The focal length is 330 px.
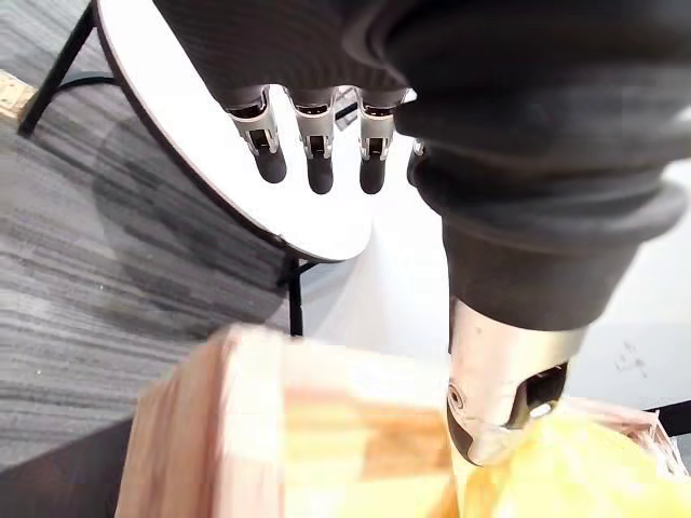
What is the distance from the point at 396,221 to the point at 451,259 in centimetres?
77.2

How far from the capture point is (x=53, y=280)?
579 millimetres

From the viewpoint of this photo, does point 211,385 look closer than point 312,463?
Yes

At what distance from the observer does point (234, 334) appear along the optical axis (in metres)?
0.089

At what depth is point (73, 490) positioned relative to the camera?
0.134 meters

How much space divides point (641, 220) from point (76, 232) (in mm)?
832

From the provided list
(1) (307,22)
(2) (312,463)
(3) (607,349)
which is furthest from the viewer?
(3) (607,349)

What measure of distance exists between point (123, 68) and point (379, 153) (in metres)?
0.487

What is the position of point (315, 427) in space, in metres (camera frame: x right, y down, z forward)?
(-0.015, 0.062, 0.127)

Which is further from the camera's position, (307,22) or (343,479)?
(343,479)

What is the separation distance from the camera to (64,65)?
0.547m

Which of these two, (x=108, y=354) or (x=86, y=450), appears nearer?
(x=86, y=450)

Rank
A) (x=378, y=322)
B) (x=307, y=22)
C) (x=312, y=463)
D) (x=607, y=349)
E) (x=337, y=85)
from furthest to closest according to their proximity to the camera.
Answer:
(x=378, y=322)
(x=607, y=349)
(x=312, y=463)
(x=337, y=85)
(x=307, y=22)

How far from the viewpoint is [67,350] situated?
1.825 ft

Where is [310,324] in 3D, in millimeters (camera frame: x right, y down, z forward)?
(-124, 156, 916)

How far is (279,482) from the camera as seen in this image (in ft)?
0.254

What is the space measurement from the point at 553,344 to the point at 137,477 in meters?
0.123

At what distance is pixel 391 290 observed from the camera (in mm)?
782

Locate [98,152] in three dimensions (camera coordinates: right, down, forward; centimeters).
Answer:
(-57.5, -26.1, 73.6)

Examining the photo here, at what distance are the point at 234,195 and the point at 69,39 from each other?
37.3 centimetres

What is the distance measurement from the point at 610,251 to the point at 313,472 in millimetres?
128

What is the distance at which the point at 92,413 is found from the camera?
1.805 ft

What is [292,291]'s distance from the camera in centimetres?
101.2
